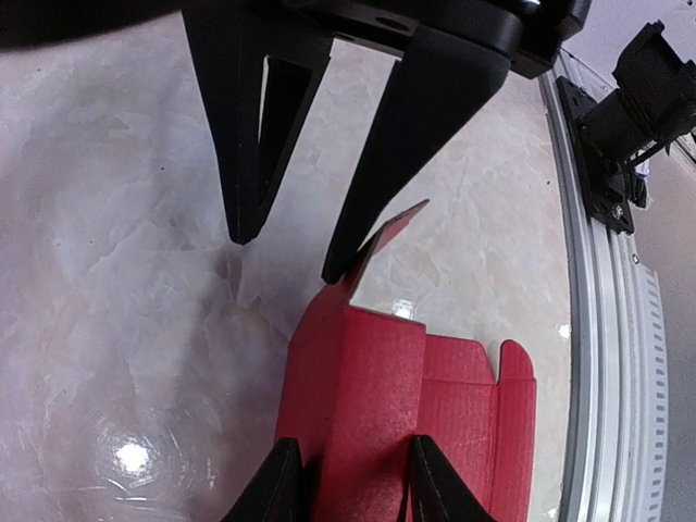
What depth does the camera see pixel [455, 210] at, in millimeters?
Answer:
About 232 mm
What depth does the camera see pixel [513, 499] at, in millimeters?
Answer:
About 151 mm
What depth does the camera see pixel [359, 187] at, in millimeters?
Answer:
About 90 mm
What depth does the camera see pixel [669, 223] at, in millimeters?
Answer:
About 358 mm
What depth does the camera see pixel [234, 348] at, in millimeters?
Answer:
About 159 mm
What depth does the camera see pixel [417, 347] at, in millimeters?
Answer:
About 98 mm
